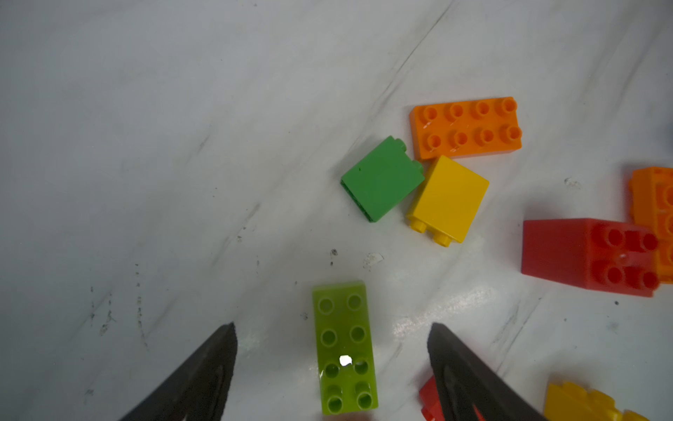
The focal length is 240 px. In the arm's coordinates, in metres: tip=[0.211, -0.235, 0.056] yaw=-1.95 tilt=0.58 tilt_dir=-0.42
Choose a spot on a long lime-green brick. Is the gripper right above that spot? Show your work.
Long lime-green brick: pixel (344, 350)
Going straight down, the gripper lands at: (332, 309)
Error right in the picture ≈ 0.007 m
Error up in the picture ≈ -0.021 m
Picture right, in the arm's axes = (cos(yaw), sin(yaw)) = (cos(-1.95), sin(-1.95)) = (-0.370, -0.929)
Picture up, in the arm's axes = (-sin(yaw), cos(yaw)) = (0.929, -0.370)
Move = error right × picture right + error up × picture up = 0.007 × (-0.370, -0.929) + (-0.021) × (0.929, -0.370) = (-0.022, 0.001) m
Goal = tip + move = (0.211, -0.235) + (-0.022, 0.001) = (0.189, -0.234) m
Distance to move = √((-0.022)² + 0.001²) = 0.022 m
Lined up (within 0.02 m)? 0.022 ≥ 0.02, so no
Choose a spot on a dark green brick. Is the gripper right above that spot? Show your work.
Dark green brick: pixel (383, 178)
Going straight down, the gripper lands at: (332, 309)
Error right in the picture ≈ 0.030 m
Error up in the picture ≈ 0.069 m
Picture right, in the arm's axes = (cos(yaw), sin(yaw)) = (cos(-1.95), sin(-1.95)) = (-0.370, -0.929)
Picture up, in the arm's axes = (-sin(yaw), cos(yaw)) = (0.929, -0.370)
Move = error right × picture right + error up × picture up = 0.030 × (-0.370, -0.929) + 0.069 × (0.929, -0.370) = (0.053, -0.053) m
Goal = tip + move = (0.211, -0.235) + (0.053, -0.053) = (0.264, -0.288) m
Distance to move = √(0.053² + (-0.053)²) = 0.075 m
Lined up (within 0.02 m)? 0.075 ≥ 0.02, so no
